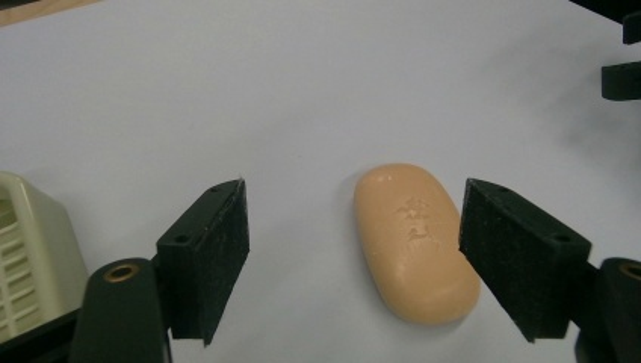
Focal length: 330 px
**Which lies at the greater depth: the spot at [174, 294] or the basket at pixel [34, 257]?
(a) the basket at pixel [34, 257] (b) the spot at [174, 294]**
a

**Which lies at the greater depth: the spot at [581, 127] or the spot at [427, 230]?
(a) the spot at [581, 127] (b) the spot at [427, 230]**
a

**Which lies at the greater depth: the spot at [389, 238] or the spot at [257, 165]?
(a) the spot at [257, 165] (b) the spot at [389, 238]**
a

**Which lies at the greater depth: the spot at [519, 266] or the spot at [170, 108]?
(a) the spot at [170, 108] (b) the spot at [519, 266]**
a

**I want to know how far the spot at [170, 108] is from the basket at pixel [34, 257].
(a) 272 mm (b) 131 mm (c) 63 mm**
b

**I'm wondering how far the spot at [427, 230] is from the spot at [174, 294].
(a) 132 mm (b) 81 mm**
a

